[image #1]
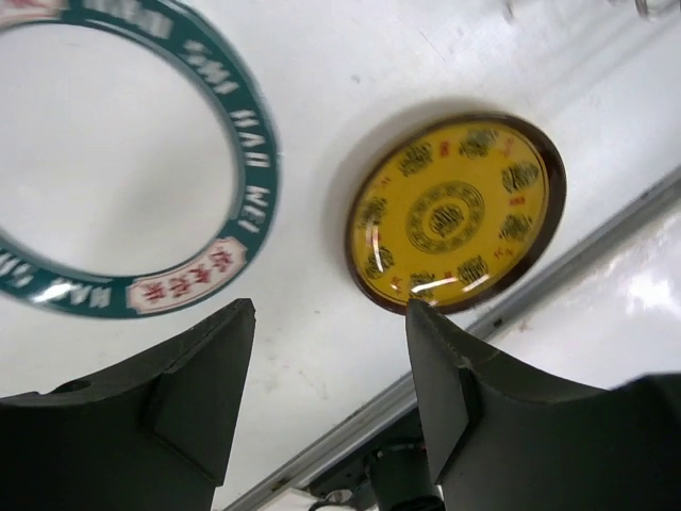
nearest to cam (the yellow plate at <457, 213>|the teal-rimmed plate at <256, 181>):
the teal-rimmed plate
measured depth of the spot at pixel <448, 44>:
8.6 in
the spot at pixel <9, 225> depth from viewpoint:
8.6 in
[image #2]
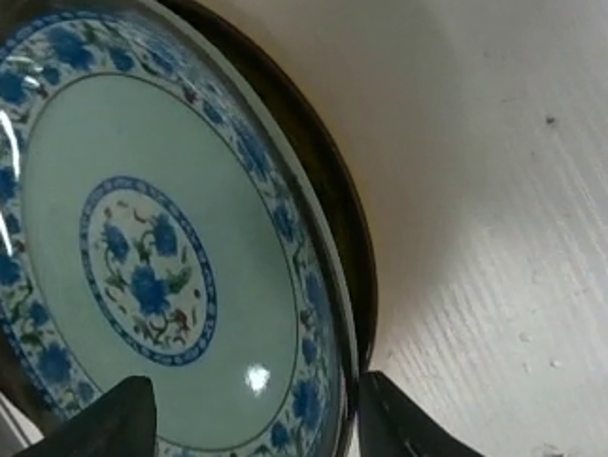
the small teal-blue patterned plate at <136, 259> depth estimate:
8.1 in
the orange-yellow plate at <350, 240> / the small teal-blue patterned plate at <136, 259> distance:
2.5 in
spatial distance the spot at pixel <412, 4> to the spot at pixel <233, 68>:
1.6 in
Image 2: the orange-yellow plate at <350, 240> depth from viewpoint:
7.0 in
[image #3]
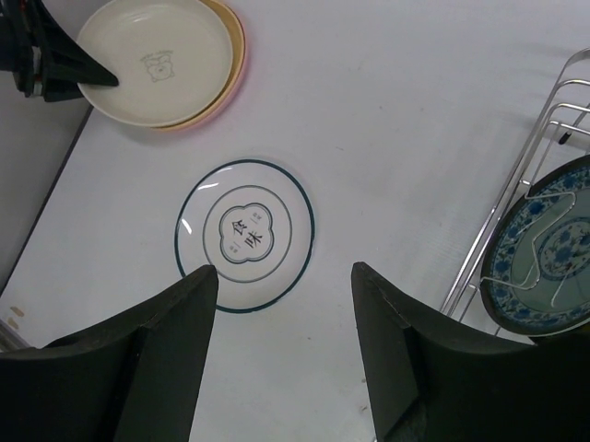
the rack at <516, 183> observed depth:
13.9 in
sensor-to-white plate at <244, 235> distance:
17.1 in
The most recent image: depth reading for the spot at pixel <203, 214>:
17.9 in
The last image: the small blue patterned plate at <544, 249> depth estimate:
11.7 in
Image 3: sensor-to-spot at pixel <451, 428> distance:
2.3 in
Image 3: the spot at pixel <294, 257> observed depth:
16.1 in
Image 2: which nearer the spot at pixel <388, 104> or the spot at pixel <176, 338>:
the spot at pixel <388, 104>
